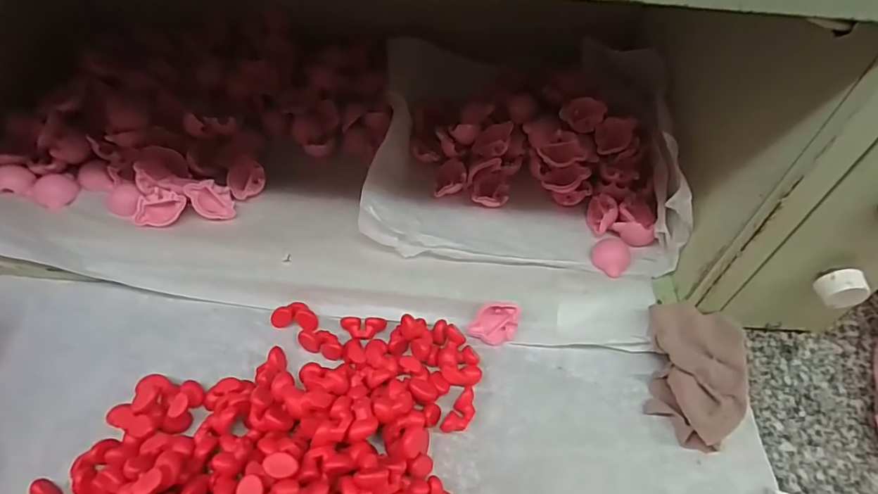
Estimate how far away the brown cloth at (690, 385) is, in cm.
32.1
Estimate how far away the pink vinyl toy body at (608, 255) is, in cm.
37.5
